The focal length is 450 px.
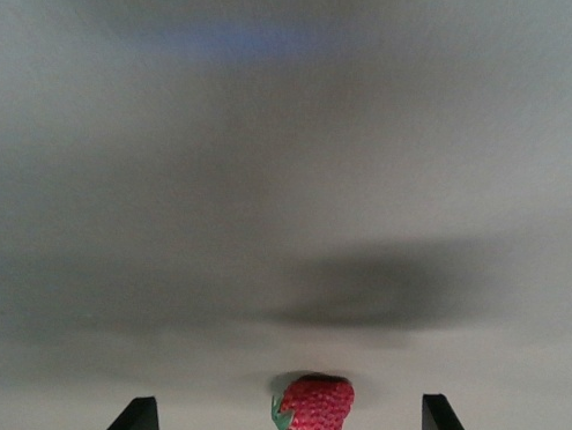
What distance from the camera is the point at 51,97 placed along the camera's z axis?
0.468 feet

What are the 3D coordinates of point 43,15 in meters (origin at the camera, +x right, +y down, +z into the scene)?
(-0.066, -0.054, 0.130)

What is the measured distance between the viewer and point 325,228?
158mm

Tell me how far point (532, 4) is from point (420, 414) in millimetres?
185

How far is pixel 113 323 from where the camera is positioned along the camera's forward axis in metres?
0.20

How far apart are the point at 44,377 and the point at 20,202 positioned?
0.11 meters

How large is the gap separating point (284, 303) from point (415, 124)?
8.8 centimetres

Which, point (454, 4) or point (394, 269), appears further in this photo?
point (394, 269)

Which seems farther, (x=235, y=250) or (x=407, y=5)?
(x=235, y=250)

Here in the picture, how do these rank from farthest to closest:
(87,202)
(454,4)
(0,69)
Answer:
(87,202)
(0,69)
(454,4)

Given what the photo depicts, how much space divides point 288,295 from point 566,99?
0.382ft

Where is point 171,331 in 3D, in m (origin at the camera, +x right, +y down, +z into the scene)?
(-0.050, 0.051, 0.198)

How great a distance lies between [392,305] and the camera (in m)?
0.17

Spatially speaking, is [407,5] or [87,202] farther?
[87,202]

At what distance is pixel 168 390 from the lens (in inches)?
8.76

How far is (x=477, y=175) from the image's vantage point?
140 mm

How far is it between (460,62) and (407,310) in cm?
9.7

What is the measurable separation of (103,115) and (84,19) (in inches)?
1.07

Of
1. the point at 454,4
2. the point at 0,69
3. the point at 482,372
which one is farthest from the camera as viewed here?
the point at 482,372

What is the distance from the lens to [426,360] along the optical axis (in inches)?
7.51

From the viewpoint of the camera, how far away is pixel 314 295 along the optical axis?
0.18 meters

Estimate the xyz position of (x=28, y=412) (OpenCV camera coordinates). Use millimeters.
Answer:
(-140, 107, 247)

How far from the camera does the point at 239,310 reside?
0.609ft
